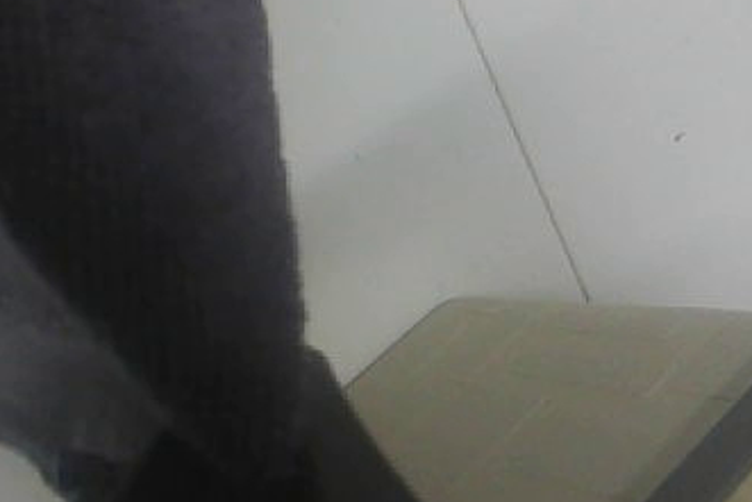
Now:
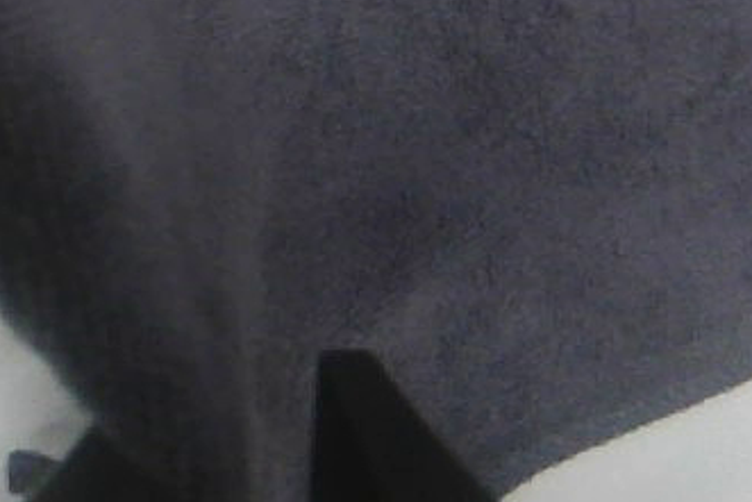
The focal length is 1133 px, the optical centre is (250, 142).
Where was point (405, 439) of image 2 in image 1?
on the gripper
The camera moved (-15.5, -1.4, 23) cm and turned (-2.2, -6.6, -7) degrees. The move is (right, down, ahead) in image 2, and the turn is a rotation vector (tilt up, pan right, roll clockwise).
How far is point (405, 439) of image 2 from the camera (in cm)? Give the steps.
Same point in image 1: it moves with the camera, so can't triangulate
Depth ≈ 9.7 cm
